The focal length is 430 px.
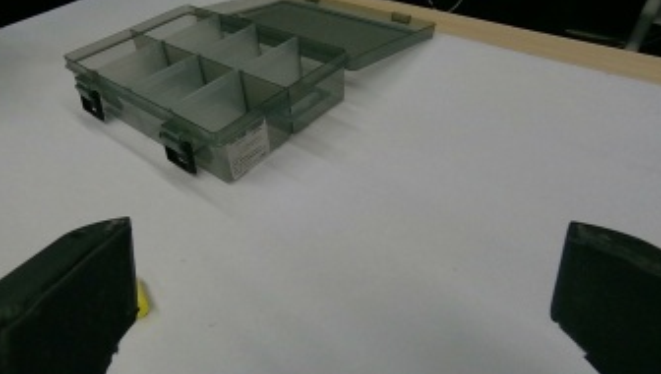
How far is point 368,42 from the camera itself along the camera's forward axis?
0.411 meters

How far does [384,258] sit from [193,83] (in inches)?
8.34

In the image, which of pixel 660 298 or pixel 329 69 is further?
pixel 329 69

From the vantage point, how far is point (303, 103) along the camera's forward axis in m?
0.292

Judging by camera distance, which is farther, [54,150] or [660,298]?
[54,150]

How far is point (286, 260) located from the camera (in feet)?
0.758

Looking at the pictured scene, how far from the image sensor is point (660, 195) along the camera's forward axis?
0.829 ft

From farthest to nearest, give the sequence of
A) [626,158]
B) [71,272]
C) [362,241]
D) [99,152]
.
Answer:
[99,152] > [626,158] > [362,241] > [71,272]

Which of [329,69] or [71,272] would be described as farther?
[329,69]

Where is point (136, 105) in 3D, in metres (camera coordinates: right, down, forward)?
(-0.135, -0.057, 0.291)

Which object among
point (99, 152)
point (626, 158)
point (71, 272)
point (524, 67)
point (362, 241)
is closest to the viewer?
point (71, 272)

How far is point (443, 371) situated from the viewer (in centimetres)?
18.5

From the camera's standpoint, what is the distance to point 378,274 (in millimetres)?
222

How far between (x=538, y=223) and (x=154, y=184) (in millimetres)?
237

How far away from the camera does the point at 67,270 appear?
0.063m

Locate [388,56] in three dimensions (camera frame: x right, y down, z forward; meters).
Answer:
(0.050, -0.115, 0.385)

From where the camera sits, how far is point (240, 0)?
521 mm

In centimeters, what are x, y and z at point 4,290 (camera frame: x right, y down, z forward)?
(-4.6, 1.5, 5.7)

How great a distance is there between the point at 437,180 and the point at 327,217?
0.075 m

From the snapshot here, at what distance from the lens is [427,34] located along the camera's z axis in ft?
1.361

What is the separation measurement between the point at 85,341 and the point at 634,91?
387mm

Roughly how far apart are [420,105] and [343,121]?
6.2 cm

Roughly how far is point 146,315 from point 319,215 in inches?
4.30
